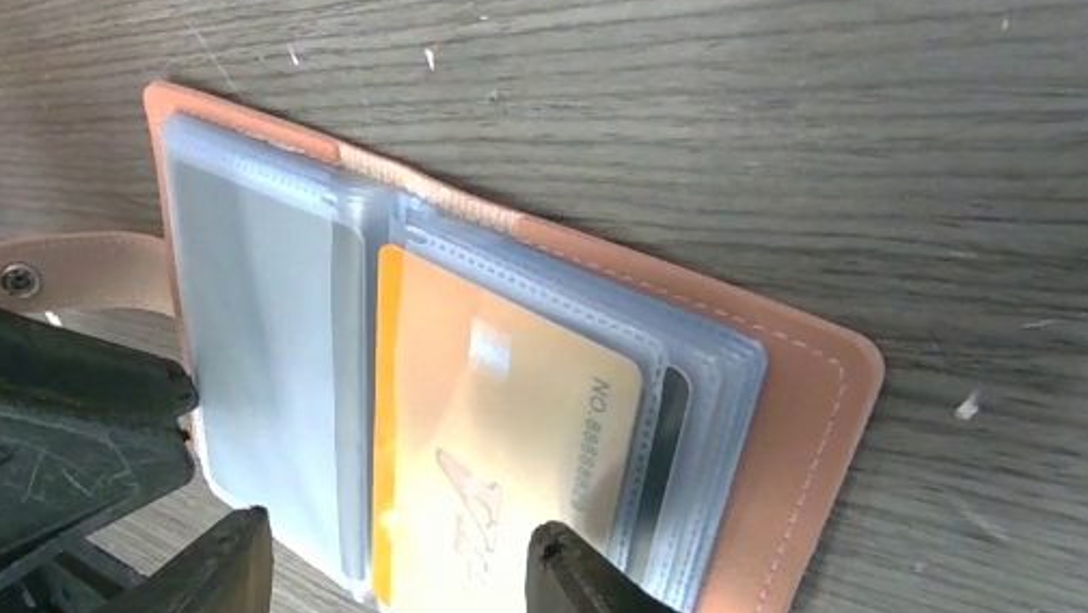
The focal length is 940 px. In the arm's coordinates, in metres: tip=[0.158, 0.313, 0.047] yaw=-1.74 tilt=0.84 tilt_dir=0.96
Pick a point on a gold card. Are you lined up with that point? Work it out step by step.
Gold card: pixel (504, 393)
Going straight down, the gripper lands at: (496, 479)
Error right in the picture ~ 0.001 m
Error up in the picture ~ 0.017 m
Picture right, in the arm's axes = (cos(yaw), sin(yaw)) = (cos(-1.74), sin(-1.74)) = (-0.168, -0.986)
Picture up, in the arm's axes = (-sin(yaw), cos(yaw)) = (0.986, -0.168)
Move = error right * picture right + error up * picture up = 0.001 * (-0.168, -0.986) + 0.017 * (0.986, -0.168) = (0.017, -0.004) m
Goal = tip + move = (0.158, 0.313) + (0.017, -0.004) = (0.175, 0.309) m
Distance to move = sqrt(0.017**2 + (-0.004)**2) = 0.017 m
Lined up (within 0.02 m)? 0.017 < 0.02, so yes
